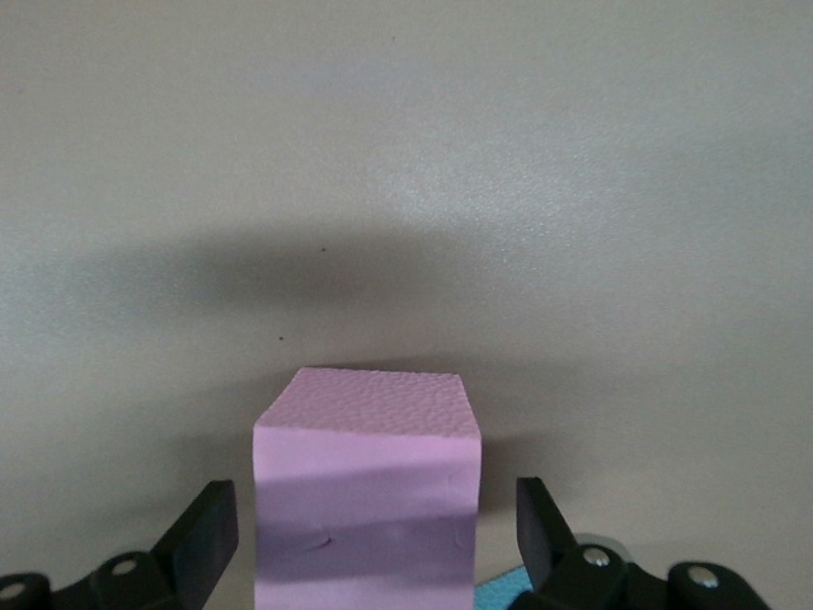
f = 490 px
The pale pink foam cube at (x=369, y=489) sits 4.0 cm from the gripper's fingertips.
